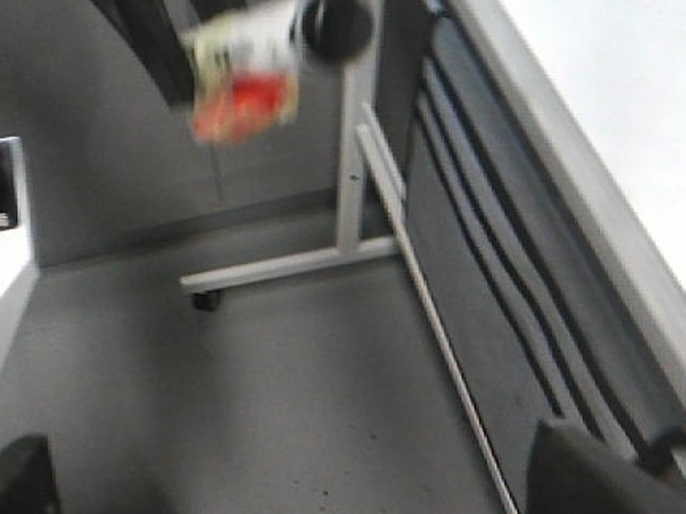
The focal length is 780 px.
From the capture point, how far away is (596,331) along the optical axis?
515 millimetres

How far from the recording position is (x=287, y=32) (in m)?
0.15

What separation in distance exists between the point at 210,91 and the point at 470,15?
375mm

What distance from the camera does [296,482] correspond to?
1172mm

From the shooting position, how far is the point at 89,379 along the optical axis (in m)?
1.27

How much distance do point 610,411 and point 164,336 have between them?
3.085ft

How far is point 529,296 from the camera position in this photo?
23.22 inches

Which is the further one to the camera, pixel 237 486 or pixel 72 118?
pixel 237 486

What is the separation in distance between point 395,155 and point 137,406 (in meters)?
0.63

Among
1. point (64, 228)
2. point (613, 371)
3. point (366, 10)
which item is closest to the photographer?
point (366, 10)

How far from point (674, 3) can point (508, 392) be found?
359 mm

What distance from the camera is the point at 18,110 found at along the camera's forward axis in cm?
102.8

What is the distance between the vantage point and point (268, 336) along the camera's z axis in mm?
1321

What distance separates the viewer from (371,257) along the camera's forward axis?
140.8 centimetres

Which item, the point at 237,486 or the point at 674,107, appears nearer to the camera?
the point at 674,107

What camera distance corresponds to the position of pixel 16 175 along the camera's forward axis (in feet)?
1.72

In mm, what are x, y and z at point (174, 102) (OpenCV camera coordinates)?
(-46, -42, 212)

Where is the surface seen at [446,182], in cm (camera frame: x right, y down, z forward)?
(9.2, -6.7, 70.6)

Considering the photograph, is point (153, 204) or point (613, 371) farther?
point (153, 204)

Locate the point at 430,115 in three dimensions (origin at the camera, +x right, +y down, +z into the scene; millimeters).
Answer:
(79, -128, 714)

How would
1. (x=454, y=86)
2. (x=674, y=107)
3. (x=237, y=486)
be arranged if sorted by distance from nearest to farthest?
(x=674, y=107)
(x=454, y=86)
(x=237, y=486)

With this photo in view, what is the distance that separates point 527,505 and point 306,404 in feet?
3.79

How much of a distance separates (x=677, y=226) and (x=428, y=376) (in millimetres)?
908
